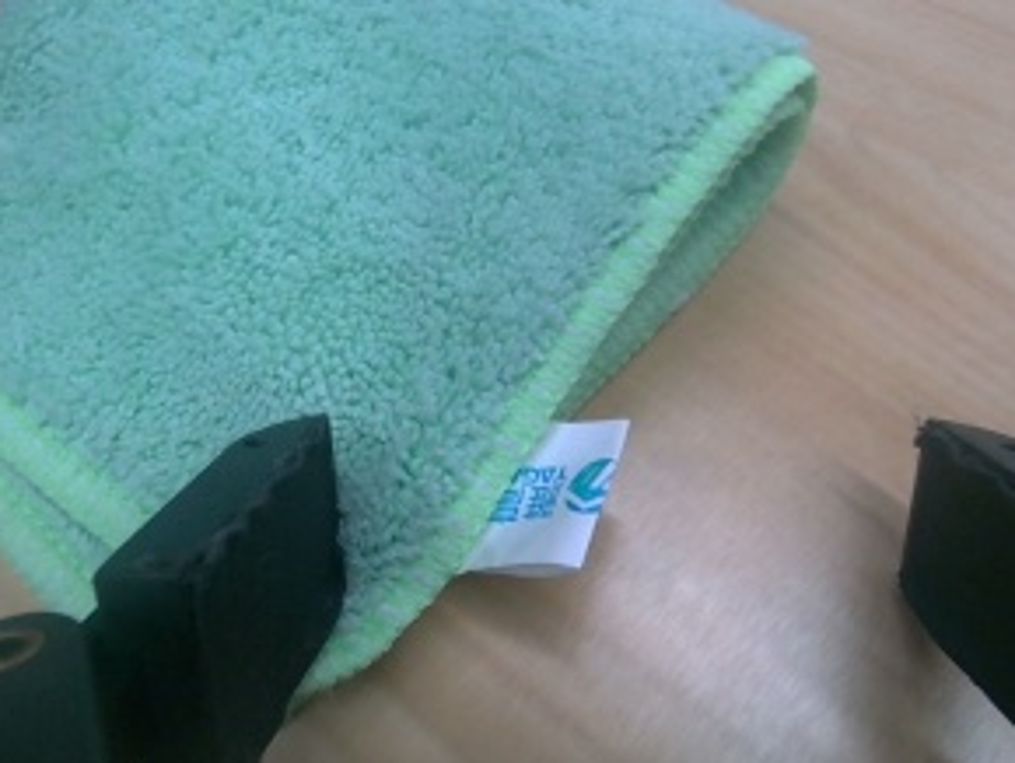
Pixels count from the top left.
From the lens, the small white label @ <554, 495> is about 89mm away.
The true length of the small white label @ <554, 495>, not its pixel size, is 19mm.
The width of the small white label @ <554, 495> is 11mm.
